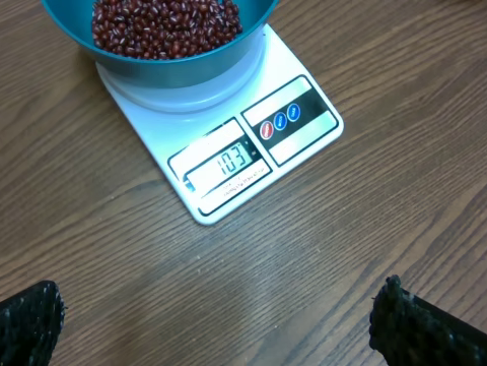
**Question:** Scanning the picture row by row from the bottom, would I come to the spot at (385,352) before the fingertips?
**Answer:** Yes.

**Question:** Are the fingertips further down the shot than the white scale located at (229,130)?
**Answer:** Yes.

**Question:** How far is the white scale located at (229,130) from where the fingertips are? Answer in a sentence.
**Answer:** That's about 7.6 inches.

